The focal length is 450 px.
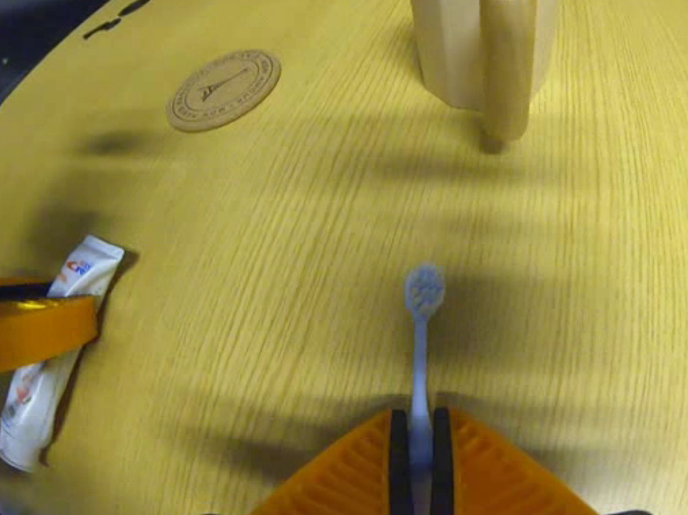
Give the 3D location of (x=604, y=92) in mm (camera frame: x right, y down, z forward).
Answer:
(148, -107, 202)

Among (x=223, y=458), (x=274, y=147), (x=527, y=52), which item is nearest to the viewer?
(x=527, y=52)

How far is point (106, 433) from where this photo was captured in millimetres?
187

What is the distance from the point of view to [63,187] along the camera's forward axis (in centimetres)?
29.0

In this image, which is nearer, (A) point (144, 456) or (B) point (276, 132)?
(A) point (144, 456)

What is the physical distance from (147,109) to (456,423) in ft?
1.06

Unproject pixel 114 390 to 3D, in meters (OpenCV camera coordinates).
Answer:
(-0.122, 0.080, 0.196)

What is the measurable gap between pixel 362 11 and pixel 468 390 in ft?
1.04

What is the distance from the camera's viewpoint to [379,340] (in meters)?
0.17

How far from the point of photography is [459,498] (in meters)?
0.09

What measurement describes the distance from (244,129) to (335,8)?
0.16 m

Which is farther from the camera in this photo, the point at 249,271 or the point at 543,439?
the point at 249,271

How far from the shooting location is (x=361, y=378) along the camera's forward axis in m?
0.17

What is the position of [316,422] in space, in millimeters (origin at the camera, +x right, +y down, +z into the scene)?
(-13, 76, 166)

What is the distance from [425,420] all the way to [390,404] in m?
0.02

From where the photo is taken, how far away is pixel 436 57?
20.0 centimetres

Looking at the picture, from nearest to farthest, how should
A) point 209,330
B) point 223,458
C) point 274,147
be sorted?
point 223,458
point 209,330
point 274,147

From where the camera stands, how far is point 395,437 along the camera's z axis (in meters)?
0.12

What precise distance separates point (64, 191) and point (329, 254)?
235 mm

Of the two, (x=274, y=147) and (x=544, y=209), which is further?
(x=274, y=147)

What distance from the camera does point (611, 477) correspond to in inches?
4.82

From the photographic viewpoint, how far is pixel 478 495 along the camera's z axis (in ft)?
0.29

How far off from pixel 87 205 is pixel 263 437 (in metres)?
0.22
